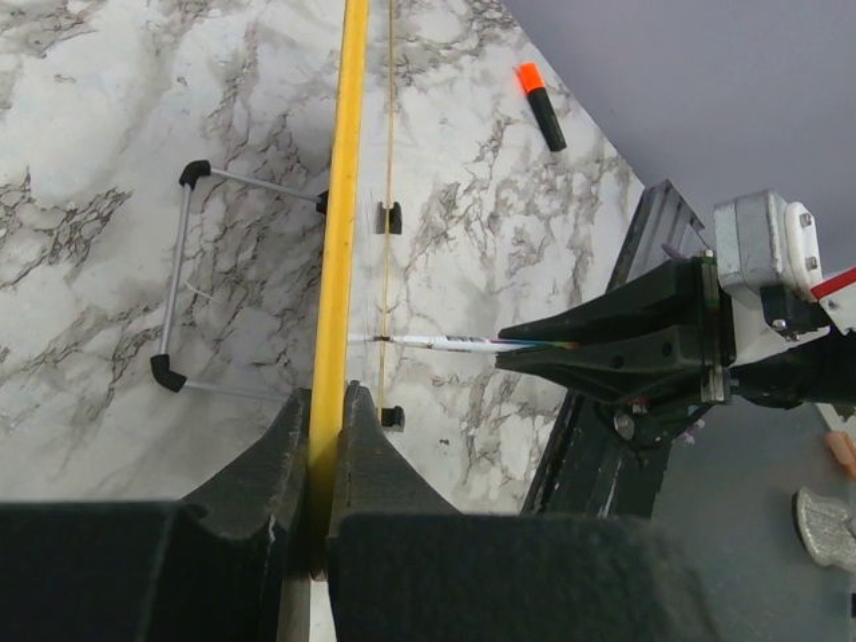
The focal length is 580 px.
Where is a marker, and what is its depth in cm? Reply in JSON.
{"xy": [530, 76], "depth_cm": 66.6}
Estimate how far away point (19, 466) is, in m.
0.29
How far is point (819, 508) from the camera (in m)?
0.74
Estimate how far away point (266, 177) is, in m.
0.43
